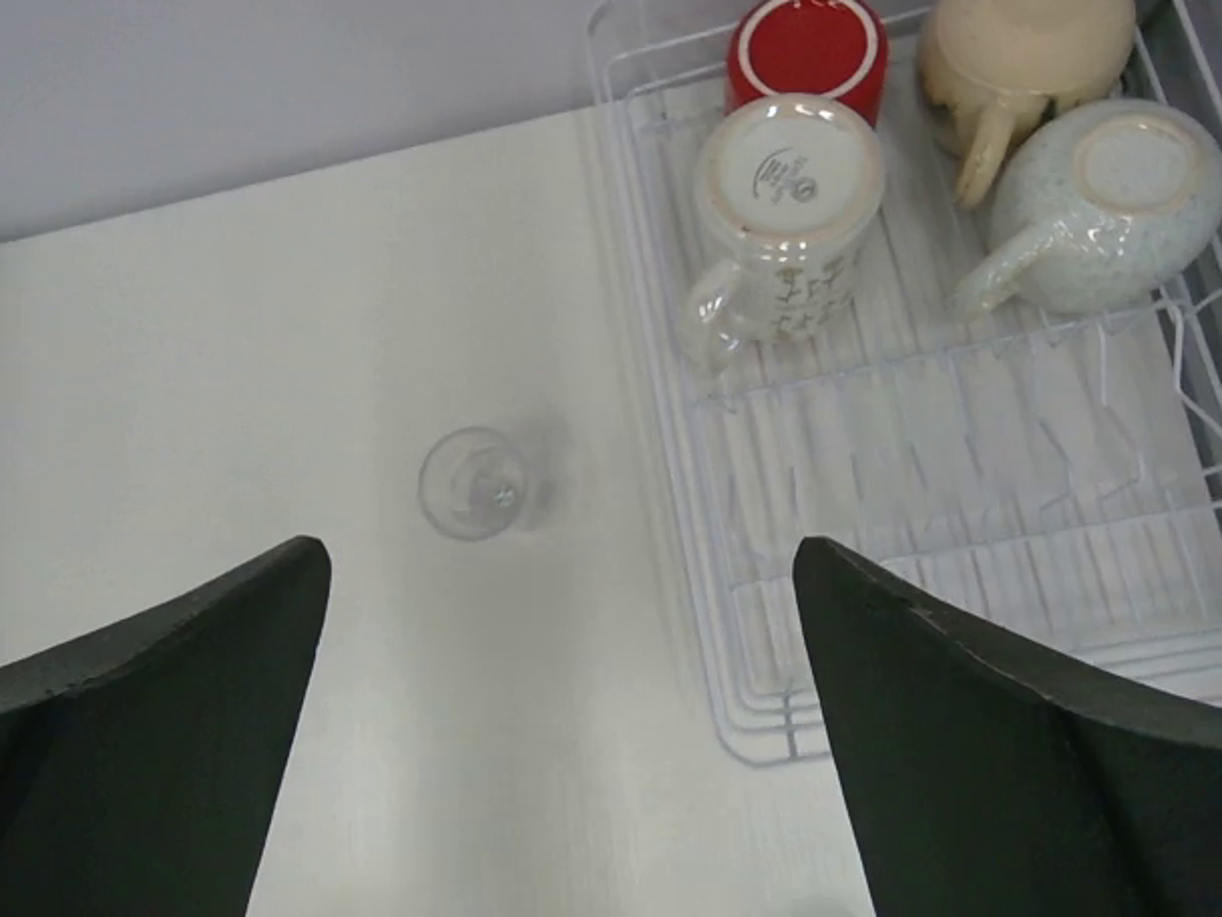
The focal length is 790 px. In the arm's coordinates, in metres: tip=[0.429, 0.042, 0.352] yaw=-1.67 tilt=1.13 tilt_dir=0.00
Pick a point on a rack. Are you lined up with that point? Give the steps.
Rack: at (1017, 459)
Where the gripper would land if it went straight down: (686, 611)
Error right in the image ≈ 0.194 m
Error up in the image ≈ 0.084 m
Image right, in the arm's axes = (cos(yaw), sin(yaw)) = (cos(-1.67), sin(-1.67)) = (-0.099, -0.995)
Image up, in the arm's axes = (-sin(yaw), cos(yaw)) = (0.995, -0.099)
Move = error right × image right + error up × image up = 0.194 × (-0.099, -0.995) + 0.084 × (0.995, -0.099) = (0.064, -0.201) m
Goal = tip + move = (0.429, 0.042) + (0.064, -0.201) = (0.493, -0.159) m
Length of the move = √(0.064² + (-0.201)²) = 0.211 m
Lined up (within 0.02 m)? 0.211 ≥ 0.02, so no
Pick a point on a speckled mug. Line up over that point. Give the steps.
Speckled mug: at (1108, 202)
Where the gripper would land if it went straight down: (686, 611)
Error right in the image ≈ 0.209 m
Error up in the image ≈ 0.180 m
Image right, in the arm's axes = (cos(yaw), sin(yaw)) = (cos(-1.67), sin(-1.67)) = (-0.099, -0.995)
Image up, in the arm's axes = (-sin(yaw), cos(yaw)) = (0.995, -0.099)
Move = error right × image right + error up × image up = 0.209 × (-0.099, -0.995) + 0.180 × (0.995, -0.099) = (0.158, -0.226) m
Goal = tip + move = (0.429, 0.042) + (0.158, -0.226) = (0.587, -0.184) m
Length of the move = √(0.158² + (-0.226)²) = 0.276 m
Lined up before moving (within 0.02 m)? 0.276 ≥ 0.02, so no
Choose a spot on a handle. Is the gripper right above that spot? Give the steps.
Handle: at (995, 274)
Where the gripper would land if it went straight down: (686, 611)
Error right in the image ≈ 0.165 m
Error up in the image ≈ 0.158 m
Image right, in the arm's axes = (cos(yaw), sin(yaw)) = (cos(-1.67), sin(-1.67)) = (-0.099, -0.995)
Image up, in the arm's axes = (-sin(yaw), cos(yaw)) = (0.995, -0.099)
Move = error right × image right + error up × image up = 0.165 × (-0.099, -0.995) + 0.158 × (0.995, -0.099) = (0.141, -0.180) m
Goal = tip + move = (0.429, 0.042) + (0.141, -0.180) = (0.570, -0.138) m
Length of the move = √(0.141² + (-0.180)²) = 0.229 m
Lined up (within 0.02 m)? 0.229 ≥ 0.02, so no
